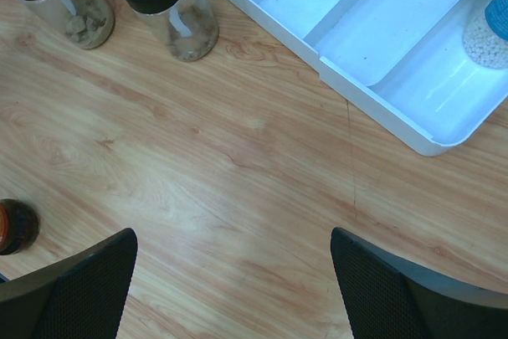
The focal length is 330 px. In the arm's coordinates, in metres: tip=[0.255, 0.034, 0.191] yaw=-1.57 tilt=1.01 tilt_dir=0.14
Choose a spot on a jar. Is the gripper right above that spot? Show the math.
Jar: pixel (182, 19)
Going straight down, the gripper lands at: (274, 237)
Error right in the image ~ -0.074 m
Error up in the image ~ 0.199 m
Image right, in the arm's axes = (cos(yaw), sin(yaw)) = (cos(-1.57), sin(-1.57)) = (0.001, -1.000)
Image up, in the arm's axes = (-sin(yaw), cos(yaw)) = (1.000, 0.001)
Move = error right * image right + error up * image up = -0.074 * (0.001, -1.000) + 0.199 * (1.000, 0.001) = (0.199, 0.074) m
Goal = tip + move = (0.255, 0.034) + (0.199, 0.074) = (0.454, 0.108) m
Distance to move = sqrt(0.199**2 + 0.074**2) = 0.212 m
Lined up (within 0.02 m)? 0.212 >= 0.02, so no
